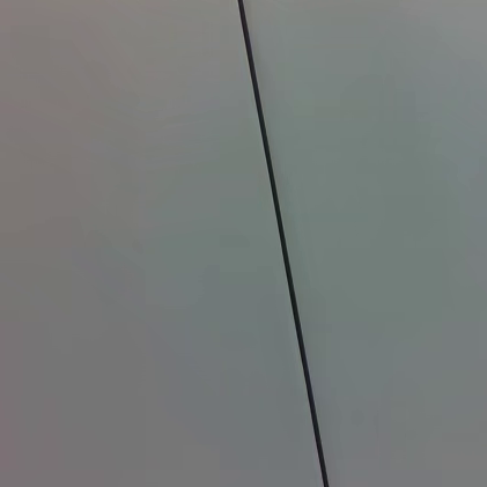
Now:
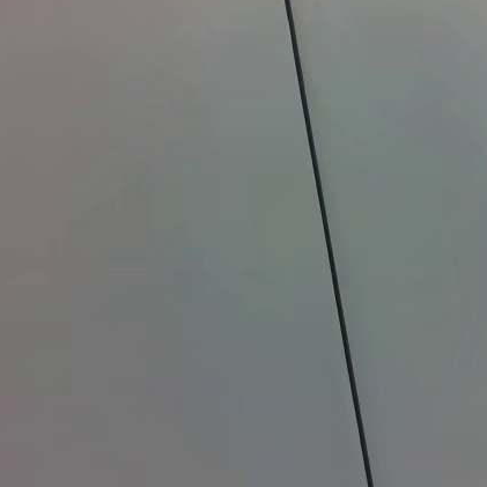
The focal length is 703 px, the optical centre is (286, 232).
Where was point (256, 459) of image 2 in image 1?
[207, 415]
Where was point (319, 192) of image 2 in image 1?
[267, 158]
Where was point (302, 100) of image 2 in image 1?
[250, 68]
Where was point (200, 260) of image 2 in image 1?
[150, 225]
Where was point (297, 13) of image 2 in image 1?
out of view
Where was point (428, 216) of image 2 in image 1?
[372, 181]
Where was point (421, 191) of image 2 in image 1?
[366, 157]
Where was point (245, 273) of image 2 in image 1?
[195, 237]
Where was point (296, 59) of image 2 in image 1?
[244, 28]
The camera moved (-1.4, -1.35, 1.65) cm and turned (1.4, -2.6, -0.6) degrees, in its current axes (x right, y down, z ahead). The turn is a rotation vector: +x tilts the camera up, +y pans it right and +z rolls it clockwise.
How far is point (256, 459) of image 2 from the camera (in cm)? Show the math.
Match in image 1: (207, 415)
Lens distortion: small
With the camera's turn undone = (207, 415) rotated by (-1.4, 2.6, 0.6) degrees = (237, 432)
Parallax in y = 432 - 459 = -27 px
Pixels from centre = 432 - 232 = 200 px
Depth = (focal length * move down - pixels from centre * move ahead) / parallax = (703 * (-1.35) - 200 * 1.65) / (-27) = (-949.05 - 330) / (-27) = -1279.05 / (-27) = 47.4 cm
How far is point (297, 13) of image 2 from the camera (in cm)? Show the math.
Match in image 1: out of view, so can't triangulate
Estimated depth: about 52.8 cm
